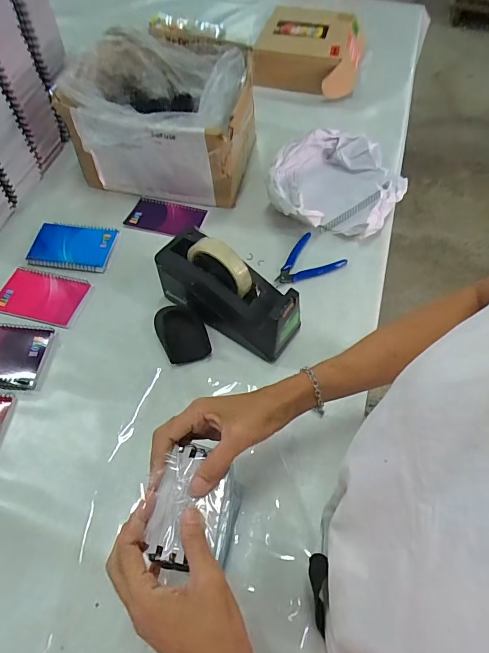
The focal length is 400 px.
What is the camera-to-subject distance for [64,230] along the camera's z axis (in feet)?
2.288

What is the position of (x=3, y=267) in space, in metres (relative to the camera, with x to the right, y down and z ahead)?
(-0.409, -0.100, 0.675)

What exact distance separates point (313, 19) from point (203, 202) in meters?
0.687

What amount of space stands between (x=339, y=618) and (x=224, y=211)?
61.6 cm

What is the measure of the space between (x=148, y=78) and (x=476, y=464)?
0.869m

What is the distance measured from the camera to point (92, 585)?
41.9cm

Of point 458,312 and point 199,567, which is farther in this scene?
point 458,312

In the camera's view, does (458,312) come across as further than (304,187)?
No

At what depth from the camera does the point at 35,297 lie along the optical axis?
2.047 ft

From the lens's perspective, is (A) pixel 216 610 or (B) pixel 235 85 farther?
(B) pixel 235 85

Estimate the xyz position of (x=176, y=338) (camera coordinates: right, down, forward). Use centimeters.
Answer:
(-9.5, 1.7, 55.4)

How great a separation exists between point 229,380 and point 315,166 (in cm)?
46.8

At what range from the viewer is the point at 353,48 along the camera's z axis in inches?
39.38

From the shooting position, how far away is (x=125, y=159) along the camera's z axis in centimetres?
66.2

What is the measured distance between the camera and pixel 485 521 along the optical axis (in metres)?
0.181

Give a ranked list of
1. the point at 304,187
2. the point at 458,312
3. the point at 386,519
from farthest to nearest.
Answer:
the point at 304,187 → the point at 458,312 → the point at 386,519

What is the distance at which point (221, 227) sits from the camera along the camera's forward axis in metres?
0.686

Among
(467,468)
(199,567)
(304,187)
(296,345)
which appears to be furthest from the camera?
(304,187)

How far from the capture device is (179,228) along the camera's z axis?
70.0 cm

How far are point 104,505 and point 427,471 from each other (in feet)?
1.229

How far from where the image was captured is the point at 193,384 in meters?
0.536

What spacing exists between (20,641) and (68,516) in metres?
0.115

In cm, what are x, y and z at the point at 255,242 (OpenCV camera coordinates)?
(1.9, -14.2, 67.8)
